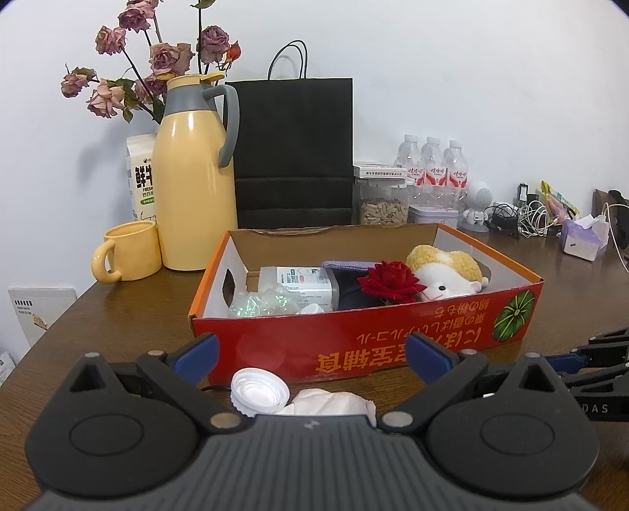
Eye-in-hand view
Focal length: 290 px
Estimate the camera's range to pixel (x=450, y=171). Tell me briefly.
From where the picture was taken, pixel (x=450, y=171) is about 64 cm away.

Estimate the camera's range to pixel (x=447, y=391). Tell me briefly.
From where the picture was taken, pixel (x=447, y=391) is about 7 cm away.

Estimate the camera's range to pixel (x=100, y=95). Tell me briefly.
From where the picture was taken, pixel (x=100, y=95) is about 34 cm away.

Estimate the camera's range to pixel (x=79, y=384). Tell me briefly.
From where the picture was taken, pixel (x=79, y=384) is about 6 cm away.

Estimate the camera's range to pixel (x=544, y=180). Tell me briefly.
From where the picture was taken, pixel (x=544, y=180) is about 71 cm away.

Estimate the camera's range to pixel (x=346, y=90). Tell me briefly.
From where the picture was taken, pixel (x=346, y=90) is about 49 cm away.

